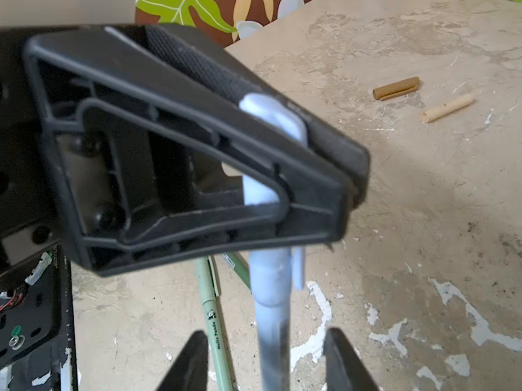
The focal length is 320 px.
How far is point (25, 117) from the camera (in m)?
0.08
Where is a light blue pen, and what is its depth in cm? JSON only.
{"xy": [271, 327], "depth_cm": 9.7}
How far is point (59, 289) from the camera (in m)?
0.35
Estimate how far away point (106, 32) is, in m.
0.08
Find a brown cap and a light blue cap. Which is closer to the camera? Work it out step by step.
Brown cap: pixel (395, 87), depth ≈ 40.4 cm
Light blue cap: pixel (273, 118), depth ≈ 7.6 cm
Compare the depths: 7.6 < 40.4
Closer to the camera: light blue cap
